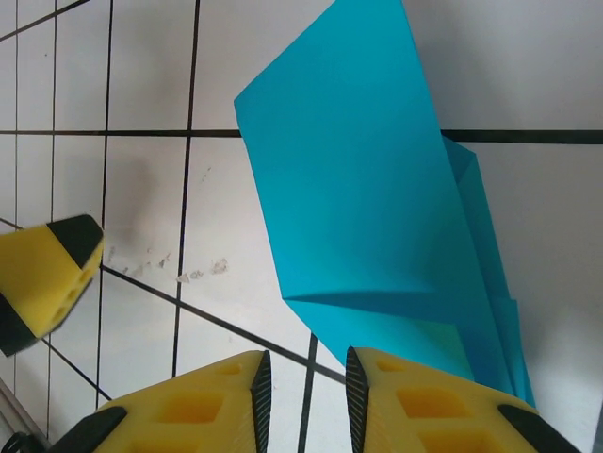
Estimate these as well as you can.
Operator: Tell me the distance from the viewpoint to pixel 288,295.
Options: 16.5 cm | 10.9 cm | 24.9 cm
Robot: 16.5 cm
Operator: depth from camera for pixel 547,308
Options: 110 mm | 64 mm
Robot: 110 mm
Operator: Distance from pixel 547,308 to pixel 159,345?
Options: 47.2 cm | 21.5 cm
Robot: 21.5 cm
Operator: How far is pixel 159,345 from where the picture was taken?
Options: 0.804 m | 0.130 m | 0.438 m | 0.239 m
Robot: 0.239 m
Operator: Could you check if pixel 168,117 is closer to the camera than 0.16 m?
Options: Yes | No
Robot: No
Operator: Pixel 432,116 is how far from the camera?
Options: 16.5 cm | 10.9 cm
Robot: 10.9 cm
